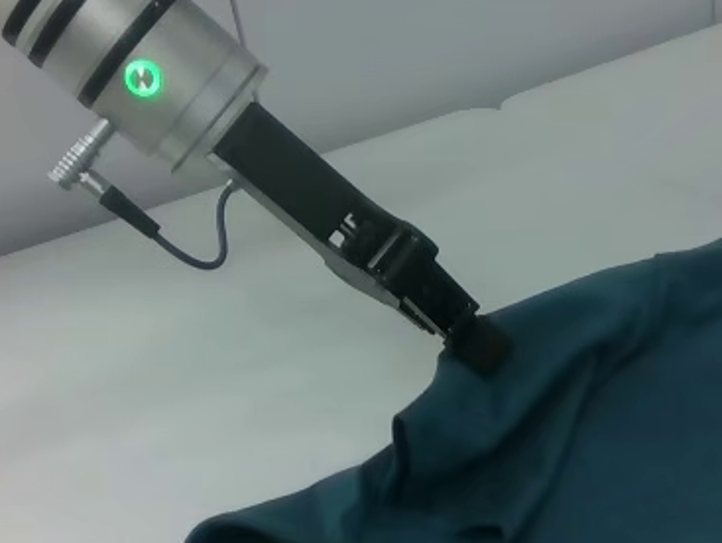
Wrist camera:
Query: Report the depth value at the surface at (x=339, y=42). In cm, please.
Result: 83.3
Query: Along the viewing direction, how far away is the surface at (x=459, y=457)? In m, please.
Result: 0.457
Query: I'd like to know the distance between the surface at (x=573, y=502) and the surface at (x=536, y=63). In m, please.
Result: 0.528
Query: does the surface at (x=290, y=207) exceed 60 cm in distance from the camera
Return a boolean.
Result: false
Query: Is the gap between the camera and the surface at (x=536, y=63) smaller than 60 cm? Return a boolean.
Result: false
